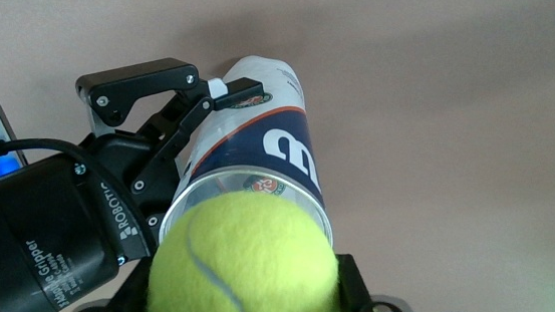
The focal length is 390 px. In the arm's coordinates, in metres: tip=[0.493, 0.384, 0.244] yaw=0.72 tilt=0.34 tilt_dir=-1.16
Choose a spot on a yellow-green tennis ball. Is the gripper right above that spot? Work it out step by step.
Yellow-green tennis ball: pixel (243, 284)
Spot straight below the gripper: (284, 86)
Offset right in the picture: about 0.006 m (as if seen from straight overhead; perspective puts the point's pixel left of the landing spot)
Offset up in the picture: about 0.034 m (as if seen from straight overhead; perspective puts the point's pixel below the landing spot)
Picture right, in the arm's axes = (cos(yaw), sin(yaw)) = (cos(0.72), sin(0.72)) = (0.752, 0.659)
Picture up, in the arm's axes = (-sin(yaw), cos(yaw)) = (-0.659, 0.752)
Move = offset right * picture right + offset up * picture up = 0.006 * (0.752, 0.659) + 0.034 * (-0.659, 0.752) = (-0.018, 0.030) m
Target = tip + move = (0.493, 0.384) + (-0.018, 0.030) = (0.475, 0.414) m
Distance to move = sqrt((-0.018)^2 + 0.030^2) = 0.035 m
Lined up (within 0.02 m)? 0.035 >= 0.02, so no
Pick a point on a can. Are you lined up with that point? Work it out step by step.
Can: pixel (252, 146)
Spot straight below the gripper: (284, 86)
Offset right in the picture: about -0.001 m
Offset up in the picture: about 0.042 m (as if seen from straight overhead; perspective puts the point's pixel below the landing spot)
Picture right, in the arm's axes = (cos(yaw), sin(yaw)) = (cos(0.72), sin(0.72)) = (0.752, 0.659)
Picture up, in the arm's axes = (-sin(yaw), cos(yaw)) = (-0.659, 0.752)
Move = offset right * picture right + offset up * picture up = -0.001 * (0.752, 0.659) + 0.042 * (-0.659, 0.752) = (-0.028, 0.031) m
Target = tip + move = (0.493, 0.384) + (-0.028, 0.031) = (0.465, 0.415) m
Distance to move = sqrt((-0.028)^2 + 0.031^2) = 0.042 m
Lined up (within 0.02 m)? 0.042 >= 0.02, so no
